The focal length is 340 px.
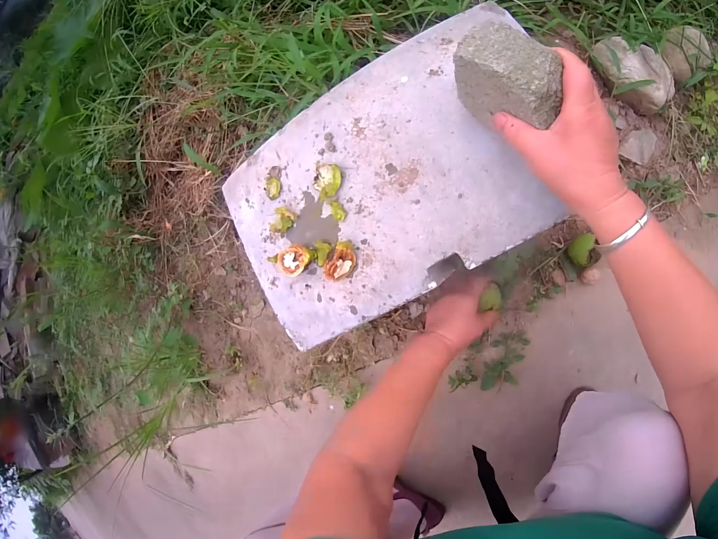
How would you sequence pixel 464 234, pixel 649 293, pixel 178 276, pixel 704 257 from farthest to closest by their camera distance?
pixel 178 276
pixel 704 257
pixel 464 234
pixel 649 293

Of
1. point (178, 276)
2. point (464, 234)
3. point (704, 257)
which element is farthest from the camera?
point (178, 276)

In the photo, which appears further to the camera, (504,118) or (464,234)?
(464,234)

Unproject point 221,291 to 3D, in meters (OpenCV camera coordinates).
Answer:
(-0.316, 0.047, 0.717)

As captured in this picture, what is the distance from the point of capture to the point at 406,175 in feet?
1.075

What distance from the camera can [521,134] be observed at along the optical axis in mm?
213

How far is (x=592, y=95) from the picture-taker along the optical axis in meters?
0.171

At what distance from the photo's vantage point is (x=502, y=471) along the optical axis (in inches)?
20.22

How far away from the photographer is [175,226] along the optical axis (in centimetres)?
72.6

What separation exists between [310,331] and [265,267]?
99mm

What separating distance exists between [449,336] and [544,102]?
281 millimetres

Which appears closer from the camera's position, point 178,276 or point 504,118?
point 504,118

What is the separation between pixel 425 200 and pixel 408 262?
2.59 inches

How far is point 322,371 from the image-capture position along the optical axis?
2.114ft

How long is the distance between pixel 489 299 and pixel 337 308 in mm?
205

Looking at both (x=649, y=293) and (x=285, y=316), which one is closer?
(x=649, y=293)

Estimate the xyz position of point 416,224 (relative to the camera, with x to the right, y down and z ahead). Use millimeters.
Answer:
(57, -45, 330)

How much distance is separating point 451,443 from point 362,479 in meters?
0.371

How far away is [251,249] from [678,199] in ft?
2.173

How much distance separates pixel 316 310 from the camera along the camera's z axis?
39.1cm

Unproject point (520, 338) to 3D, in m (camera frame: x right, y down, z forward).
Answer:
(0.257, 0.111, 0.485)

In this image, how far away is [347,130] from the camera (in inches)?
13.74

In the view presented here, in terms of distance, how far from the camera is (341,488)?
0.755 feet
